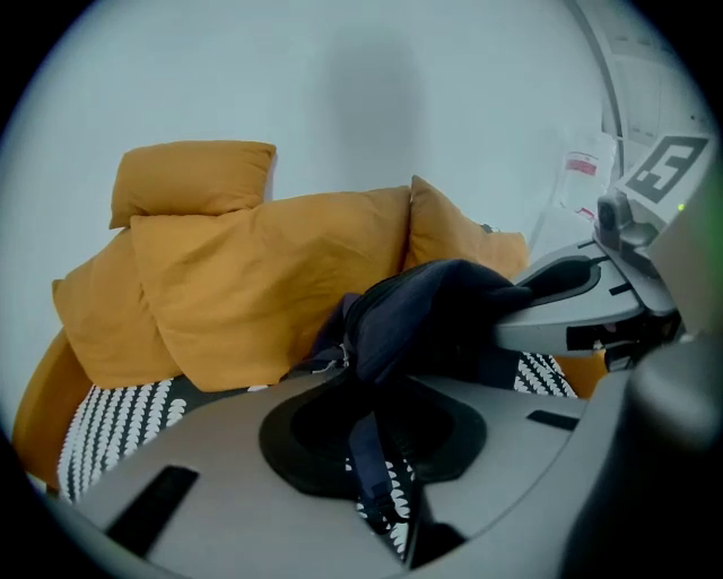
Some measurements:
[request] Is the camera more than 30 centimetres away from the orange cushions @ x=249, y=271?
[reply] nope
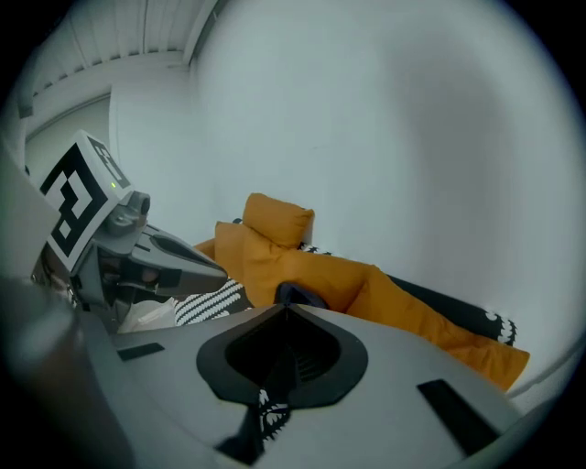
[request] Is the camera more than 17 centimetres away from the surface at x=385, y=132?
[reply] yep
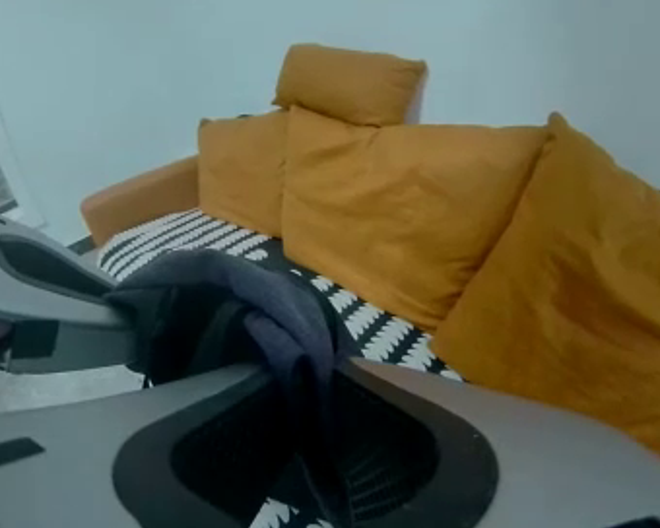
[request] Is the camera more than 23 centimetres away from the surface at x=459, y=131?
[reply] yep
